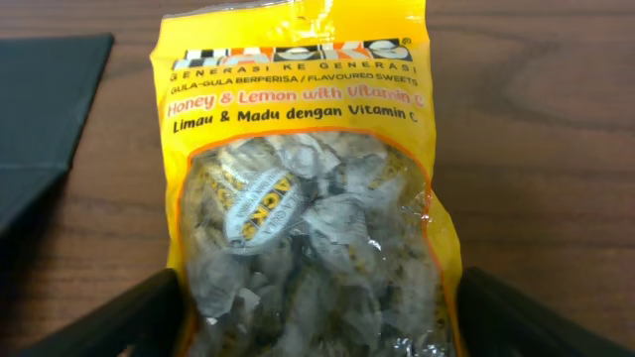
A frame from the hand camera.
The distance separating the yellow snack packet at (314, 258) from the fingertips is 1.5 cm.
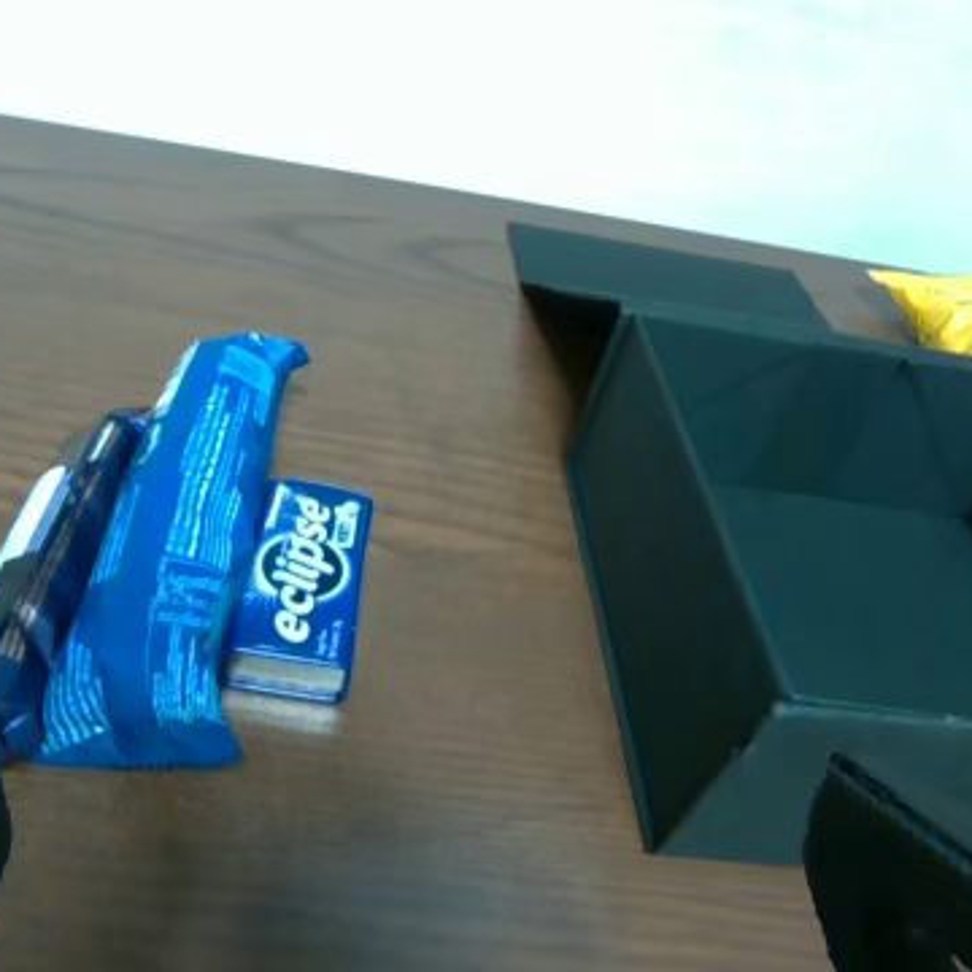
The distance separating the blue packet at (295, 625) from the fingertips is 17.8 cm.
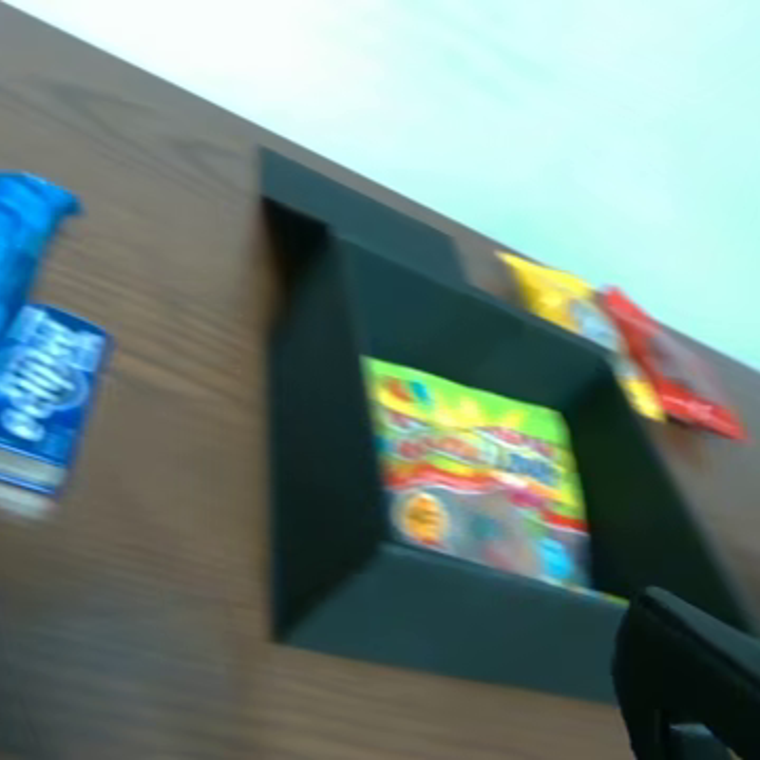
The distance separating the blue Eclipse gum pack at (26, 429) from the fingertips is 18.3 cm.
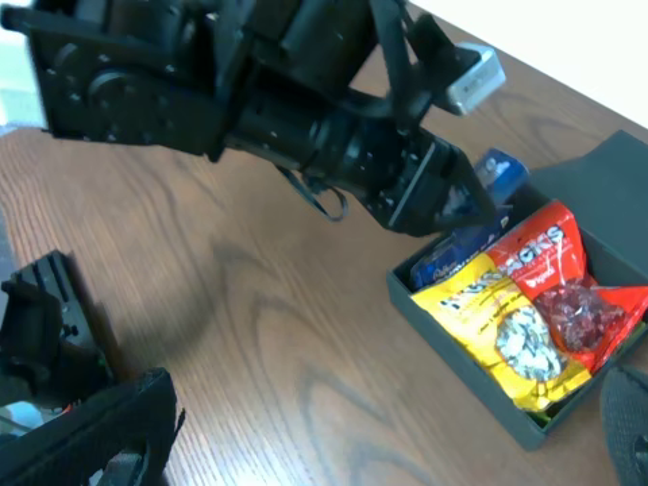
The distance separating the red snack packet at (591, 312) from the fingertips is 37.4 cm.
